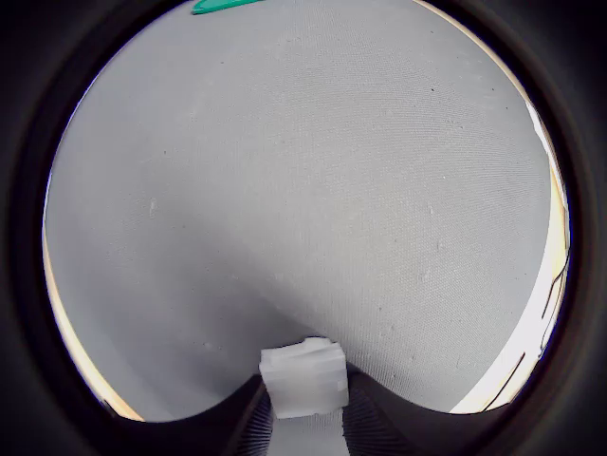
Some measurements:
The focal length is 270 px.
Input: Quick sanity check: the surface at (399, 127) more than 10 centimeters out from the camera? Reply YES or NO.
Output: NO.
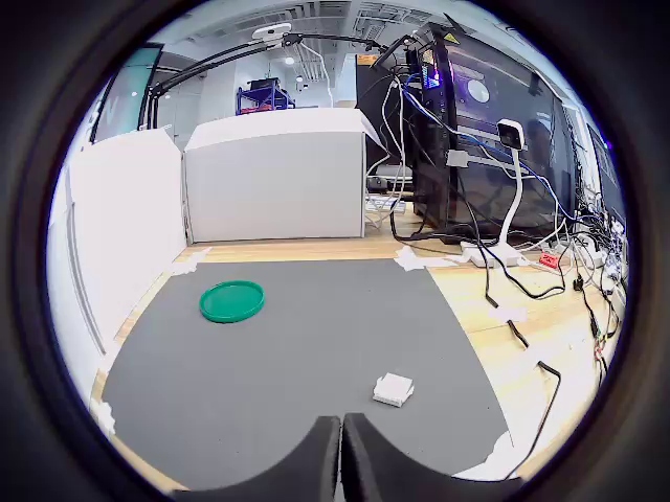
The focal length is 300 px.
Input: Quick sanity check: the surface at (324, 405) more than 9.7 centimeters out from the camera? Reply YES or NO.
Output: YES.
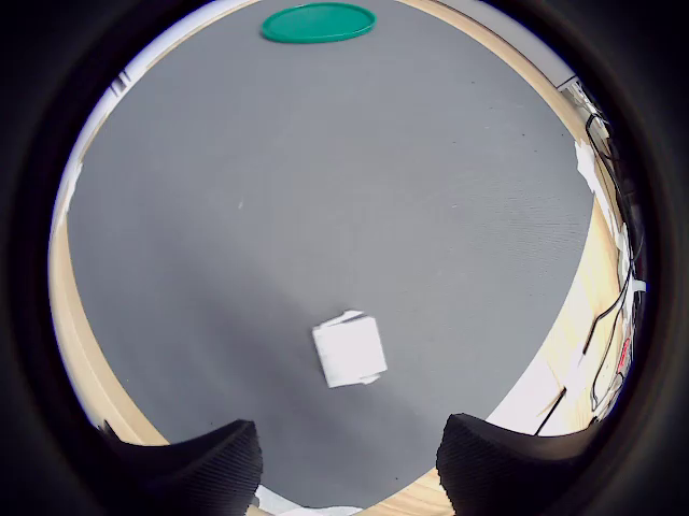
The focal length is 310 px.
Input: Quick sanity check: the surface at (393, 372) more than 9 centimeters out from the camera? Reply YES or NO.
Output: YES.
